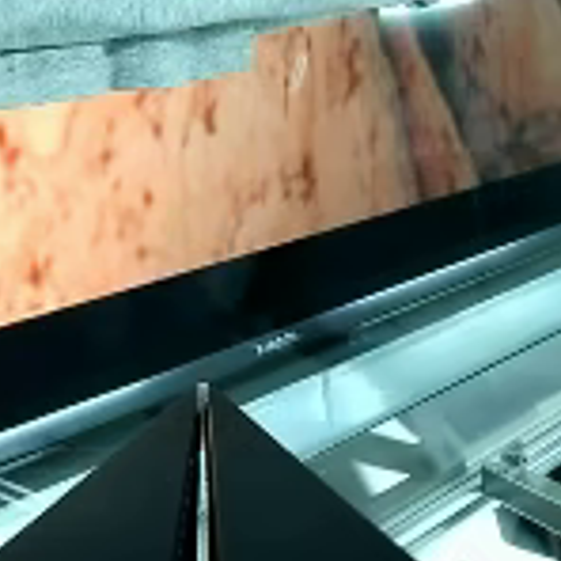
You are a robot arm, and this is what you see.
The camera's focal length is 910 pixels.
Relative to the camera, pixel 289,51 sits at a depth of 47 centimeters.
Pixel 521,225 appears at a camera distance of 62 centimeters.
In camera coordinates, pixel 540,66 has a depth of 62 centimeters.
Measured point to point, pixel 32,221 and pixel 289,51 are 17 centimeters apart.
